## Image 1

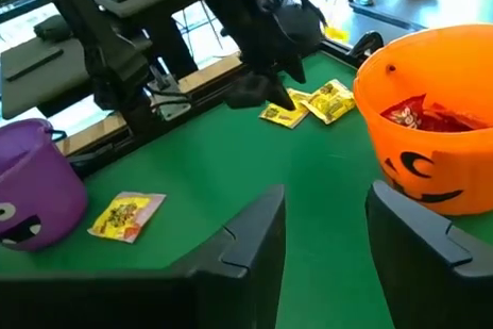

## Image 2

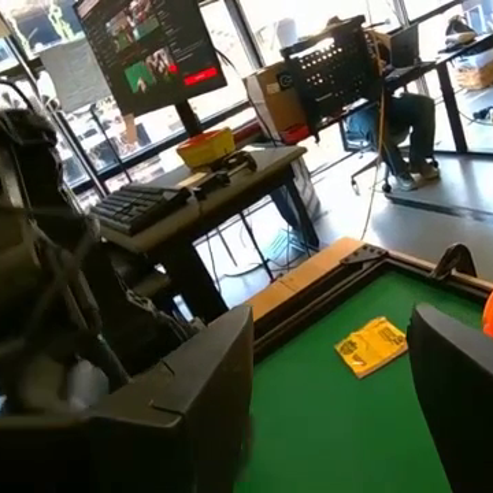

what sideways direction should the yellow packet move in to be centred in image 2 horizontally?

left

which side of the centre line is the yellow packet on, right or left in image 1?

right

